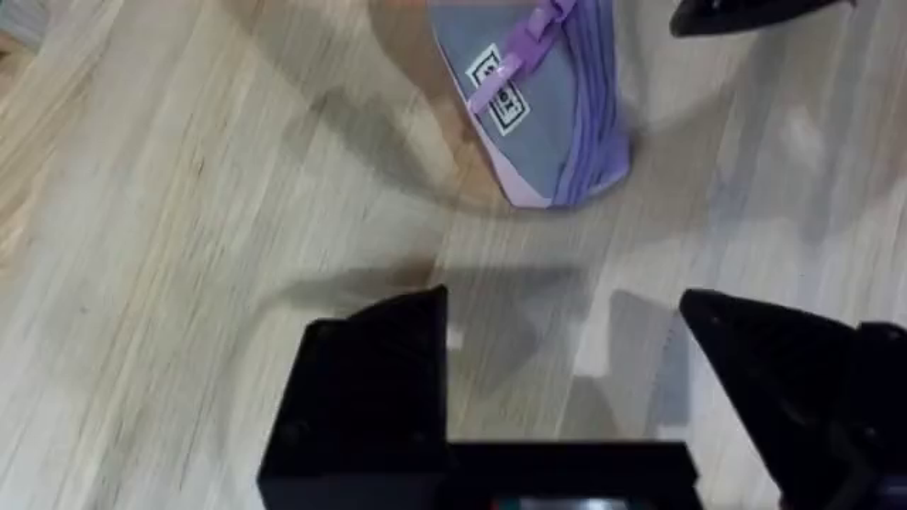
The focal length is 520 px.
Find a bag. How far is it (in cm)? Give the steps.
Pixel: (527, 51)
Endpoints: (466, 107), (616, 89)
Span in pixels = √((616 - 466)² + (107 - 89)²) = 151 px
Real span ≈ 7.3 cm
Distance from the camera = focal length × real span / span in pixels = 520 × 7.3 / 151 = 25.1 cm
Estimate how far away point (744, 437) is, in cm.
28.6
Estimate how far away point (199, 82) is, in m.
0.30
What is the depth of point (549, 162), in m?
0.25
